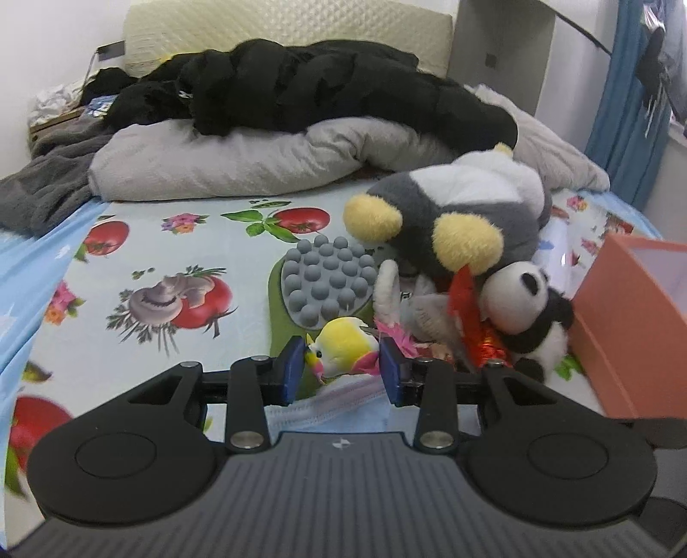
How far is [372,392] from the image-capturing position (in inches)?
8.25

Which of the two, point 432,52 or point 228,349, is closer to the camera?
point 228,349

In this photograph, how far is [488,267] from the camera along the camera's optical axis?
0.769ft

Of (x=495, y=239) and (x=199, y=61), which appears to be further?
(x=199, y=61)

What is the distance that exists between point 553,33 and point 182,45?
2.035m

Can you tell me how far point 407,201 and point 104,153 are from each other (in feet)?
1.592

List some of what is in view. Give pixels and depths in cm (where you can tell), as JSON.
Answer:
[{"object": "orange box", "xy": [627, 326]}, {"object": "black jacket", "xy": [309, 86], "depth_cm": 45.2}, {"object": "grey bumpy ball", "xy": [329, 279], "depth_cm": 25.3}, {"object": "grey pillow", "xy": [223, 159], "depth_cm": 42.3}, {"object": "dark grey blanket", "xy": [47, 185]}, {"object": "sheet", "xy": [129, 241], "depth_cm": 31.6}]

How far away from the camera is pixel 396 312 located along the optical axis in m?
0.248

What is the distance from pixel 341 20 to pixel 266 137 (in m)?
1.410

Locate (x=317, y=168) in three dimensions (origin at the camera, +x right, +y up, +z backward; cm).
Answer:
(-3.7, 14.0, -43.1)

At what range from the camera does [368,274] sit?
10.20 inches

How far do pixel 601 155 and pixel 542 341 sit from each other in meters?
2.496

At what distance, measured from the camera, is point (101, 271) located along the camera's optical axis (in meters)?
0.273

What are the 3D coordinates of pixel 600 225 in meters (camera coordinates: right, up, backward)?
(0.535, 0.092, -0.506)

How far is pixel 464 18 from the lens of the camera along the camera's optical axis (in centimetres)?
143.6

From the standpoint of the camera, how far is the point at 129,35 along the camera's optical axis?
40.77 inches

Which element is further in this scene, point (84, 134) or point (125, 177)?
point (84, 134)

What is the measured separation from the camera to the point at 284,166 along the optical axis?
0.426 metres
